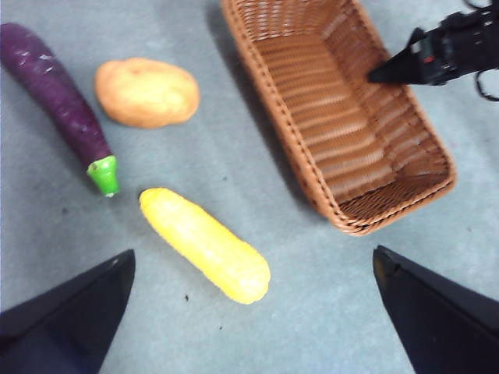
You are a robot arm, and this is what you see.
When the gripper slides sideways to push the eggplant, which side of the gripper trails, left or right, from the camera's view? Answer in JSON.
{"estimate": "right"}
Judged from the camera's view, is the sentence 'the eggplant is not on the gripper's right' false or true? Answer in JSON.
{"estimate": "true"}
